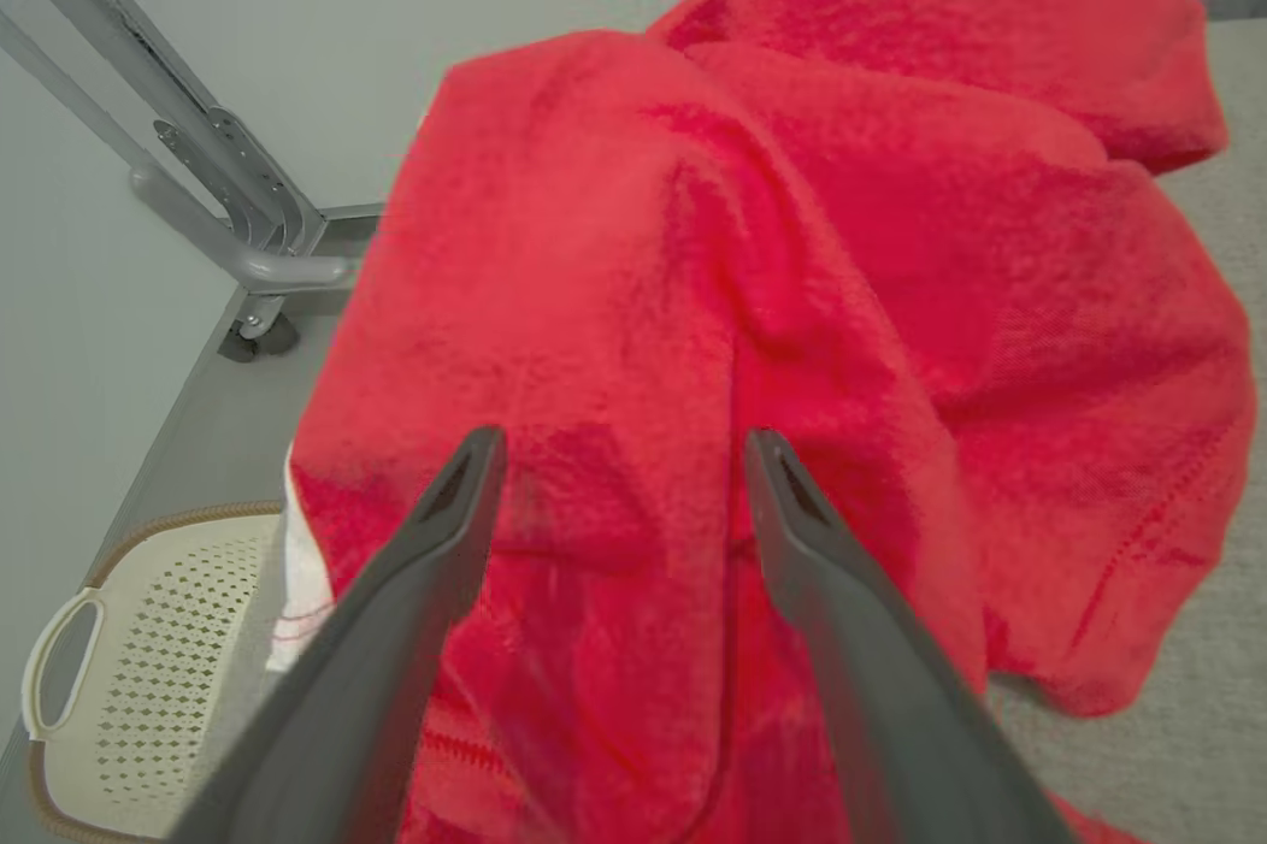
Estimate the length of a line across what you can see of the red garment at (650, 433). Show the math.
Real span ≈ 21.4 cm
Opposite edges: (298, 433), (1251, 433)
Apparent span = 1251 - 298 = 953 px
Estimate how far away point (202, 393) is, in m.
0.76
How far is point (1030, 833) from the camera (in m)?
0.05
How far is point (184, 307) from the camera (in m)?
0.65
